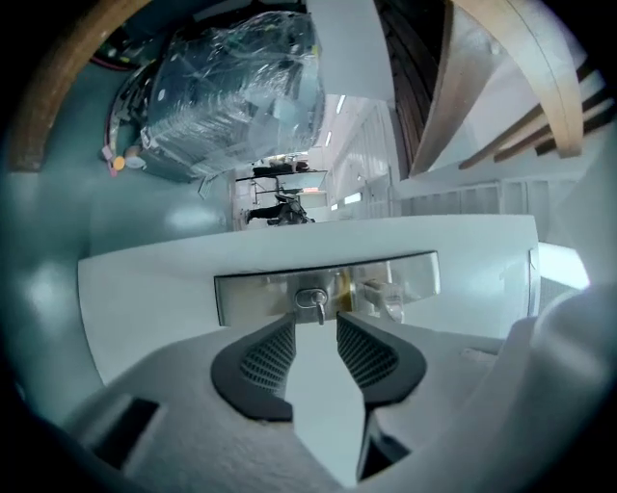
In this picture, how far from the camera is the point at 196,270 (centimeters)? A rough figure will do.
Looks like 15 centimeters.

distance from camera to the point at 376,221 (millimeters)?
Estimated at 163 millimeters.

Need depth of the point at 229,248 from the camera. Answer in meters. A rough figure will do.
0.15 meters from the camera.

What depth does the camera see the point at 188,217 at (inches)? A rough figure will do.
About 44 inches.

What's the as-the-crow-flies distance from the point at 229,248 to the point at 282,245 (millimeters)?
It's about 61 millimeters.

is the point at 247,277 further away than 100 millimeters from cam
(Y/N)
Y

